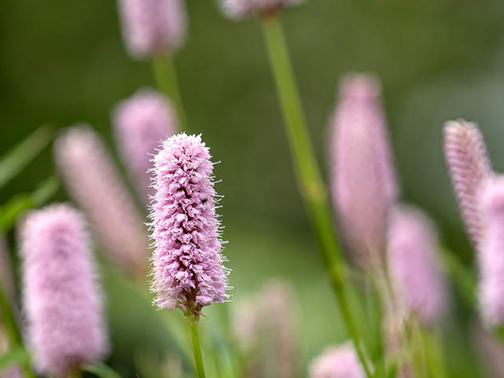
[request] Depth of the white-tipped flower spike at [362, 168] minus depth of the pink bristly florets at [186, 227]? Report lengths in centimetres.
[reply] About 24.0 cm further away.
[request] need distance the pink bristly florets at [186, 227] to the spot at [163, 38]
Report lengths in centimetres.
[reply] The distance is about 41.6 cm.
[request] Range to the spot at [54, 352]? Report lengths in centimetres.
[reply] 64.7 cm, roughly.
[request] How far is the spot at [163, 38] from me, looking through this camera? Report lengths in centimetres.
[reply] The depth is 90.6 cm.
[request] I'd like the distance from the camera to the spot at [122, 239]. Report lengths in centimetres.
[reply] The camera is 82.4 cm from the spot at [122, 239].
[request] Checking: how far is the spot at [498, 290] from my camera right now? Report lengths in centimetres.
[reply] 61.5 cm from the camera.
